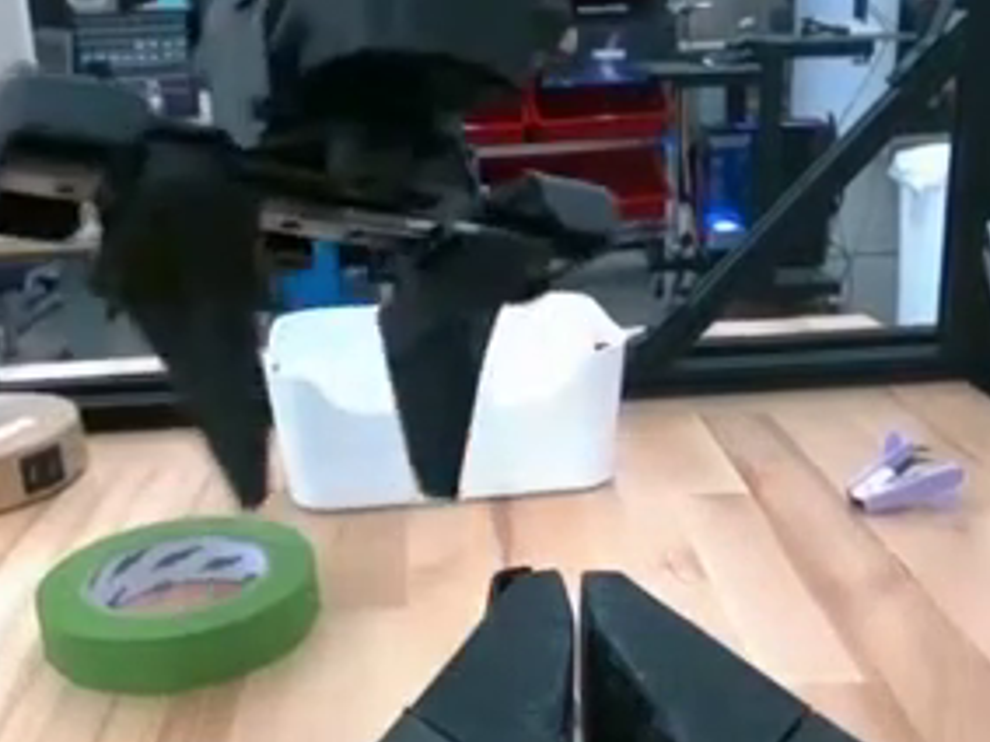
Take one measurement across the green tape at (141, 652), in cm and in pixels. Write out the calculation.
Physical size ≈ 11.2 cm
Edges: (44, 630), (316, 580)
Apparent size = sqrt((316 - 44)^2 + (630 - 580)^2) = 277 px
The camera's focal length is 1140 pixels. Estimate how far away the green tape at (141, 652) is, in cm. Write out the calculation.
Depth = focal length * physical size / apparent size = 1140 * 11.2 / 277 = 46.1 cm
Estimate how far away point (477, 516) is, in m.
0.602
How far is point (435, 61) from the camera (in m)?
0.257
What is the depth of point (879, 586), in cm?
50.7
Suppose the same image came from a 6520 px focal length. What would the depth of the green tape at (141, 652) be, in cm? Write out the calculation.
Depth = focal length * physical size / apparent size = 6520 * 11.2 / 277 = 263.6 cm
